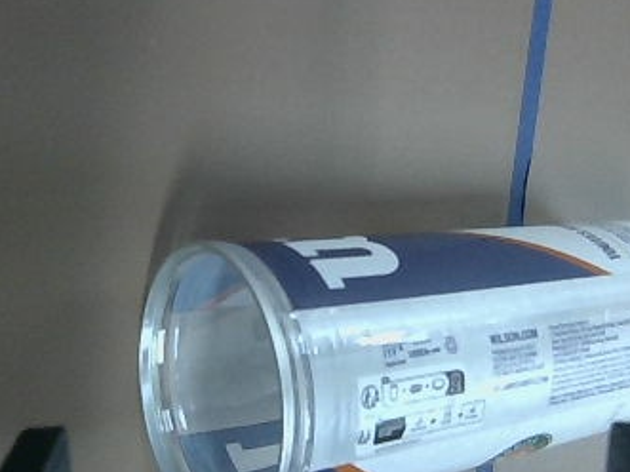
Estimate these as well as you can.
### Which one is farther, camera-wise: point x=495, y=214 or point x=48, y=189?
Point x=495, y=214, by depth.

### Give the 3D distance separating point x=48, y=189 and point x=590, y=88. Give it in centimetres.
Straight line: 22.7 cm.

### What's the additional depth of point x=590, y=88 compared with point x=117, y=16? Give it in centimetres.
Roughly 12.5 cm.

### Estimate the camera's range to point x=547, y=440. Give it in centimetres.
Point x=547, y=440 sits about 27.3 cm away.

